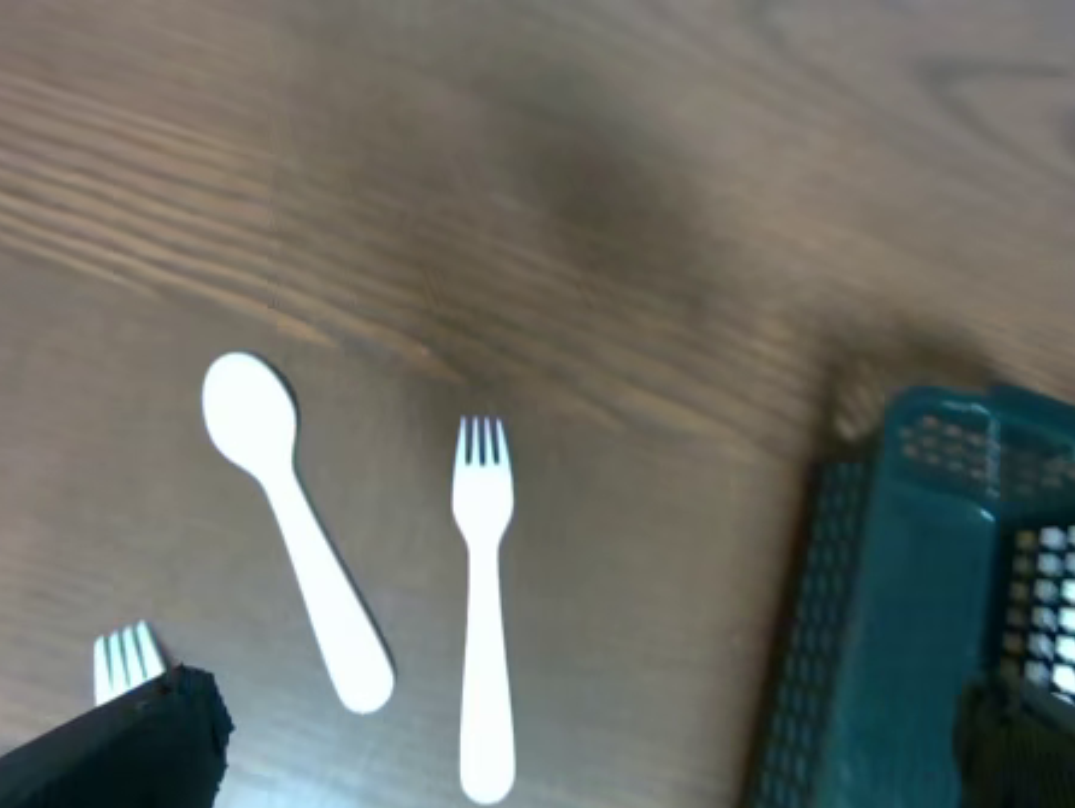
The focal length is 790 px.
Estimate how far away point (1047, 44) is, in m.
0.457
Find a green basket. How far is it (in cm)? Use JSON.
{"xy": [979, 563], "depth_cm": 38.3}
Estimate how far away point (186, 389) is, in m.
0.329
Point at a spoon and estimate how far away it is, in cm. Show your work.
Location: (247, 399)
Opposite edges: (228, 356), (361, 713)
Apparent span = sqrt((361 - 228)^2 + (713 - 356)^2) = 381 px
Physical span: about 16.0 cm
Depth = focal length * physical span / apparent span = 790 * 16.0 / 381 = 33.2 cm
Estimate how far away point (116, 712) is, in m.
0.080
